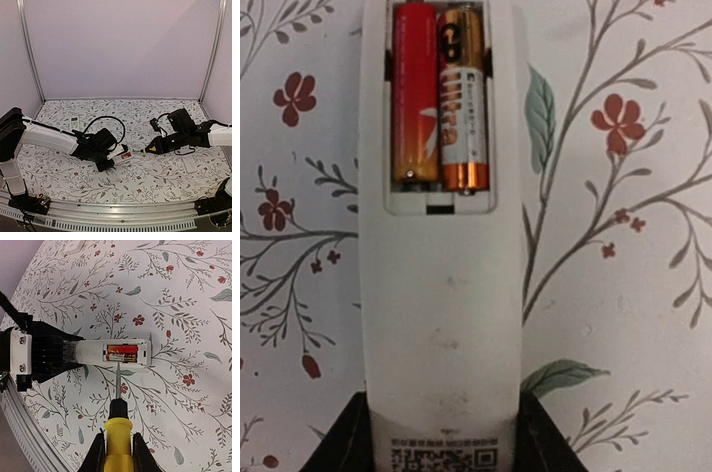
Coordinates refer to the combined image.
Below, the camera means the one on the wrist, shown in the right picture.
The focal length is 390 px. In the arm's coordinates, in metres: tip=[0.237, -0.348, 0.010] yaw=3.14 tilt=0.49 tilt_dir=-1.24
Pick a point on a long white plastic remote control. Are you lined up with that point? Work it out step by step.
Long white plastic remote control: at (440, 320)
Where the gripper would land: (444, 410)
Error right in the picture ≈ 0.002 m
Error up in the picture ≈ 0.029 m
Picture right, in the arm's axes = (cos(yaw), sin(yaw)) = (cos(3.14), sin(3.14)) = (-1.000, 0.002)
Picture up, in the arm's axes = (-sin(yaw), cos(yaw)) = (-0.002, -1.000)
Move = error right · picture right + error up · picture up = 0.002 · (-1.000, 0.002) + 0.029 · (-0.002, -1.000) = (-0.002, -0.029) m
New position = tip + move = (0.237, -0.348) + (-0.002, -0.029) = (0.235, -0.377) m
Distance to move = √((-0.002)² + (-0.029)²) = 0.029 m
Lined up (within 0.02 m)? 0.029 ≥ 0.02, so no
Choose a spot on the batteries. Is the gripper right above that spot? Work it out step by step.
Batteries: at (437, 98)
Where the gripper would land: (444, 410)
Error right in the picture ≈ 0.001 m
Error up in the picture ≈ 0.077 m
Picture right, in the arm's axes = (cos(yaw), sin(yaw)) = (cos(3.14), sin(3.14)) = (-1.000, 0.002)
Picture up, in the arm's axes = (-sin(yaw), cos(yaw)) = (-0.002, -1.000)
Move = error right · picture right + error up · picture up = 0.001 · (-1.000, 0.002) + 0.077 · (-0.002, -1.000) = (-0.001, -0.077) m
New position = tip + move = (0.237, -0.348) + (-0.001, -0.077) = (0.236, -0.425) m
Distance to move = √((-0.001)² + (-0.077)²) = 0.077 m
Lined up (within 0.02 m)? 0.077 ≥ 0.02, so no
